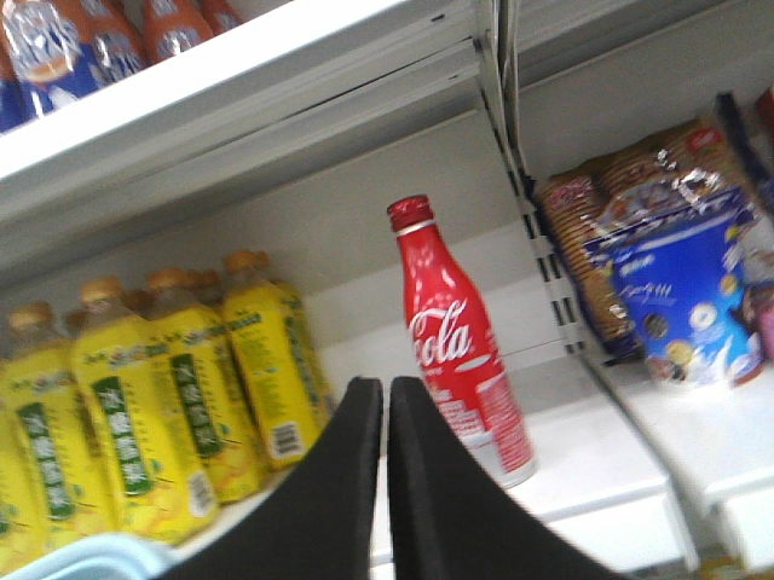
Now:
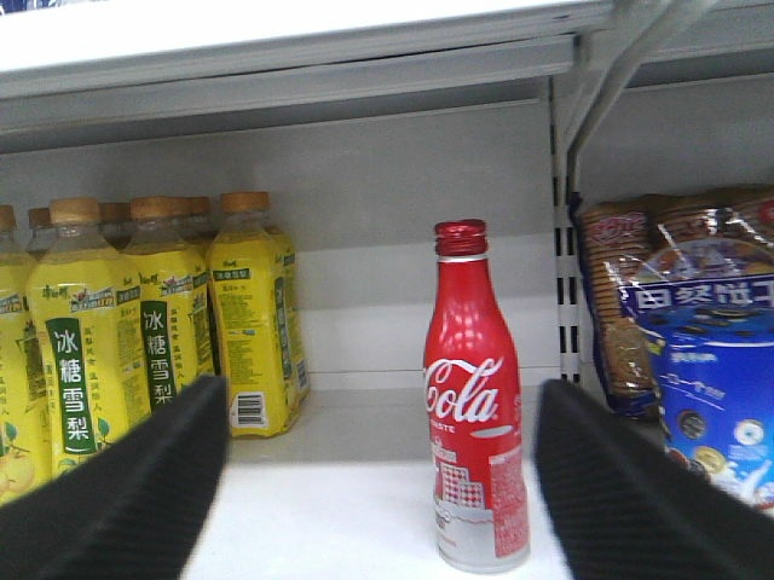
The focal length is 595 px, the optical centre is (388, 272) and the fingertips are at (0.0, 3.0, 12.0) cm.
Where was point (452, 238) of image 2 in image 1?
[401, 213]
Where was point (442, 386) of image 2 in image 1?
[423, 336]
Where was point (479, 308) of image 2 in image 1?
[437, 262]
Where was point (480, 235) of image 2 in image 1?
[424, 204]
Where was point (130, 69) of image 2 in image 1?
[115, 158]
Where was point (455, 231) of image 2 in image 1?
[402, 206]
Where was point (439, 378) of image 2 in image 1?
[419, 331]
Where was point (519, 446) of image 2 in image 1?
[501, 373]
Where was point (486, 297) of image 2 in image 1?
[441, 252]
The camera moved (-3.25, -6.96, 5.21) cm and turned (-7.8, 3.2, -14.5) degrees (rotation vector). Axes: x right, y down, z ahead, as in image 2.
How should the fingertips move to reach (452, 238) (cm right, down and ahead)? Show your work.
In image 1: (401, 213)
Lens distortion: small
Corrected for the turn = (401, 213) rotated by (7.8, -3.2, 14.5) degrees = (393, 132)
Disparity in y = 132 − 238 = -106 px
Pixels from centre = 132 − 272 = -140 px
Depth = (focal length × move down − pixels from centre × move ahead) / disparity = (595 × (-6.96) − (-140) × 5.21) / (-106) = (-4141.2 − (-729.4)) / (-106) = -3411.8 / (-106) = 32.2 cm
Right of the camera = (x − centre x) × depth / focal length = (452 − 388) × 32.2 / 595 = 3.5 cm
Down from the camera = (y − centre y) × depth / focal length = (238 − 272) × 32.2 / 595 = -1.8 cm
From the fingertips = (right, down, depth) − fingertips = (3.5, -1.8, 32.2) − (0.0, 3.0, 12.0) = (3.5, -4.8, 20.2) cm
Would closing now pinch that exact spot? no
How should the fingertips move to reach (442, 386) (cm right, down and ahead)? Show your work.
In image 1: (423, 336)
Lens distortion: small
Corrected for the turn = (423, 336) rotated by (7.8, -3.2, 14.5) degrees = (383, 258)
Disparity in y = 258 − 386 = -128 px
Pixels from centre = 258 − 272 = -14 px
Depth = (focal length × move down − pixels from centre × move ahead) / disparity = (595 × (-6.96) − (-14) × 5.21) / (-128) = (-4141.2 − (-72.94)) / (-128) = -4068.26 / (-128) = 31.8 cm
Right of the camera = (x − centre x) × depth / focal length = (442 − 388) × 31.8 / 595 = 2.9 cm
Down from the camera = (y − centre y) × depth / focal length = (386 − 272) × 31.8 / 595 = 6.1 cm
From the fingertips = (right, down, depth) − fingertips = (2.9, 6.1, 31.8) − (0.0, 3.0, 12.0) = (2.9, 3.1, 19.8) cm
Would closing now pinch that exact spot? no
